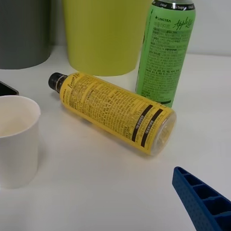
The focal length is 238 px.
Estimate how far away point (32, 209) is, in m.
0.241
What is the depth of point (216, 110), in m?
0.403
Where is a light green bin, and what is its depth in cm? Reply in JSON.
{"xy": [108, 5], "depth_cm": 40.7}
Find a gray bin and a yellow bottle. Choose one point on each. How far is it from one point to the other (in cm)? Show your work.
Gray bin: at (6, 5), depth ≈ 42.7 cm
Yellow bottle: at (114, 111), depth ≈ 29.6 cm
Difference across the image ≈ 26.2 cm
Depth difference = 42.7 - 29.6 = 13.1 cm
Total distance = √(difference across the image² + depth difference²) = √(26.2² + 13.1²) = 29.3 cm
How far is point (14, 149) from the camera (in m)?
0.221
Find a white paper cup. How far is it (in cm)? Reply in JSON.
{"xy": [6, 146], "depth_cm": 21.5}
